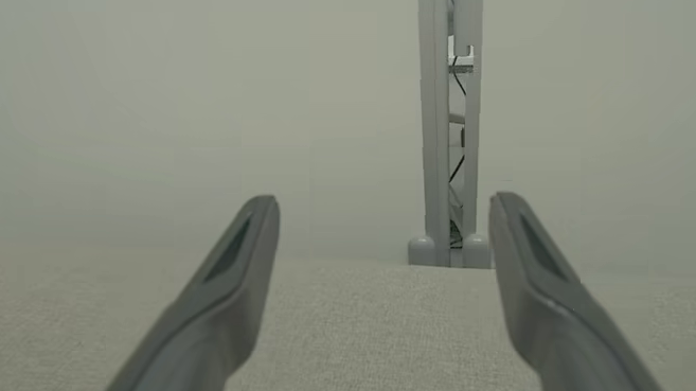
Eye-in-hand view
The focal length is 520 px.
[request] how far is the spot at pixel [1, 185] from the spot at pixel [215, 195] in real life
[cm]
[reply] 35.3 cm
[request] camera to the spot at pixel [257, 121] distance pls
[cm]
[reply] 70.3 cm
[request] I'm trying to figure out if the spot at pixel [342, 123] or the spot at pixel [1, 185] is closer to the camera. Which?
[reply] the spot at pixel [342, 123]
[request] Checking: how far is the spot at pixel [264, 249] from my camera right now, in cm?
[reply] 9.5 cm
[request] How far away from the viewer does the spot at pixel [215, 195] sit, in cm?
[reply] 75.9 cm
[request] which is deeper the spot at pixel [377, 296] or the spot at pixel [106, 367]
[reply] the spot at pixel [377, 296]
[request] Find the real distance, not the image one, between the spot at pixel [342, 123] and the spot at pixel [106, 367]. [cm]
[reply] 42.5 cm
